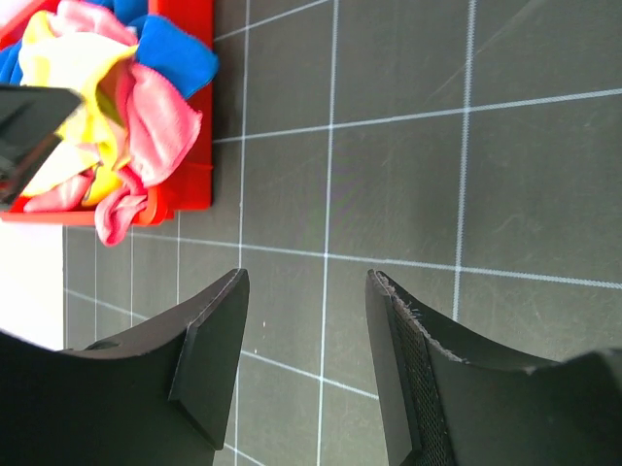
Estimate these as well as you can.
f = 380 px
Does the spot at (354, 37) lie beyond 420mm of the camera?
nope
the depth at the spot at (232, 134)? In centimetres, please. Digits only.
38.7
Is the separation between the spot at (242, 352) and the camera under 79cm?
yep
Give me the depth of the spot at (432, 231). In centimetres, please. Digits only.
27.0
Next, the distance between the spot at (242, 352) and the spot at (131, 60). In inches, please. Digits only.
11.4
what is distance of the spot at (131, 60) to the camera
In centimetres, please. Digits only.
32.3
